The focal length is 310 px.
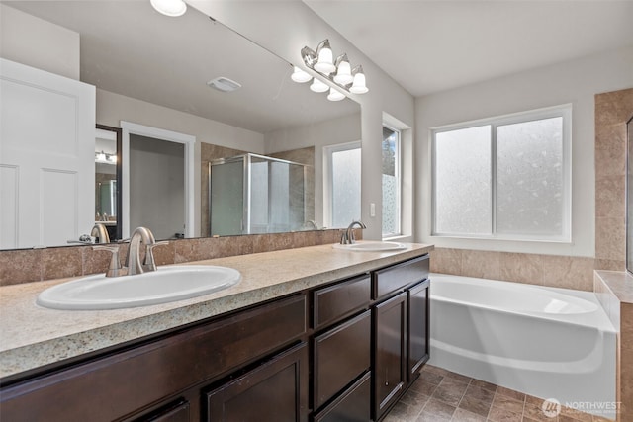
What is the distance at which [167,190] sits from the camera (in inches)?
49.5

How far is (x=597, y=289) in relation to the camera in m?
2.33

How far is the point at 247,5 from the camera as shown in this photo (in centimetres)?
157

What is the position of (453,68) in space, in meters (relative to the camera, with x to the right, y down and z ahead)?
(1.23, -1.28, 2.75)

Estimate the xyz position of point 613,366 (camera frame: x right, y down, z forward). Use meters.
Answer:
(1.66, 0.87, 1.72)

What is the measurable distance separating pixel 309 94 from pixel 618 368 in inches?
92.5

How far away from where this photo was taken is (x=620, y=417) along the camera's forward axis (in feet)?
5.22

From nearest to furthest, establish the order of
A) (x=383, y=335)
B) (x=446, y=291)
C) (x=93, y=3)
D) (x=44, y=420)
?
(x=44, y=420) < (x=93, y=3) < (x=383, y=335) < (x=446, y=291)

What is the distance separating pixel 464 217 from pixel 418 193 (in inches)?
20.8

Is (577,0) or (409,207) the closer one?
(577,0)

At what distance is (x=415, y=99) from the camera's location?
11.2 ft

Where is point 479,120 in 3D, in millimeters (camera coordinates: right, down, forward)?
(1604, -897, 3027)

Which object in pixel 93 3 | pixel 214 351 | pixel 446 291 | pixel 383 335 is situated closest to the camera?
pixel 214 351

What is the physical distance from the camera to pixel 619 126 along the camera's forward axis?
2.38 meters

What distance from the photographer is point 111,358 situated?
0.59 metres

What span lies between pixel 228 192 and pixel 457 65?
93.5 inches

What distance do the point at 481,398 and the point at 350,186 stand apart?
63.8 inches

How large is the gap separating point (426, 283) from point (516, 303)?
1.22 metres

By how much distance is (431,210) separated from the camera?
3.38 meters

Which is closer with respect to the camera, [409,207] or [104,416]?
[104,416]

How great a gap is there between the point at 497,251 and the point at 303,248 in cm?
207

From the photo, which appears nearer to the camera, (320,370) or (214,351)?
(214,351)

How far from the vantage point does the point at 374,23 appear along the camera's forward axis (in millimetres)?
2105
